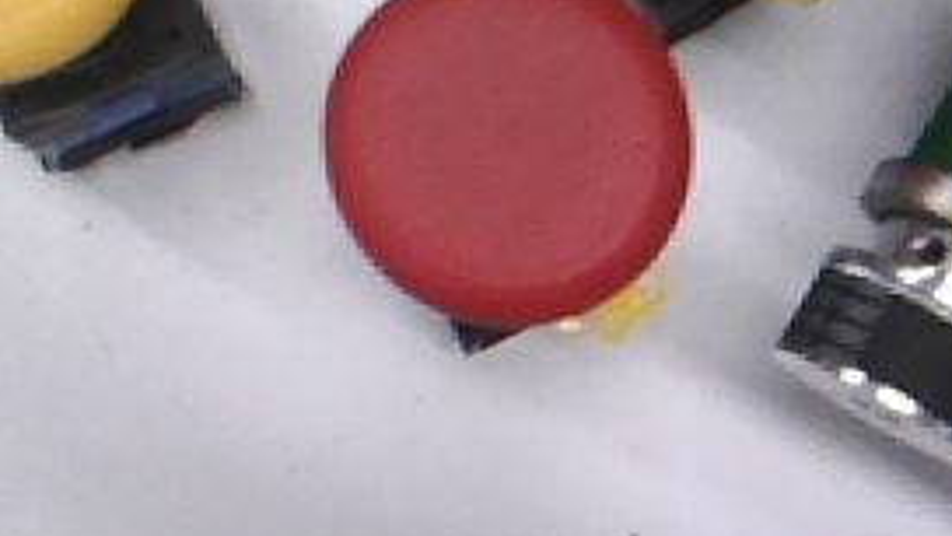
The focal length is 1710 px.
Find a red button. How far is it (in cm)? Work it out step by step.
Location: (509, 110)
Opposite edges: (380, 11), (640, 271)
Apparent size = √((640 - 380)² + (271 - 11)²) = 368 px
Physical size ≈ 3.7 cm
Distance = focal length · physical size / apparent size = 1710 · 3.7 / 368 = 17.2 cm
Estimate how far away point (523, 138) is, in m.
0.175
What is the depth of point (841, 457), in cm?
25.6
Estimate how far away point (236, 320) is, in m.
0.248
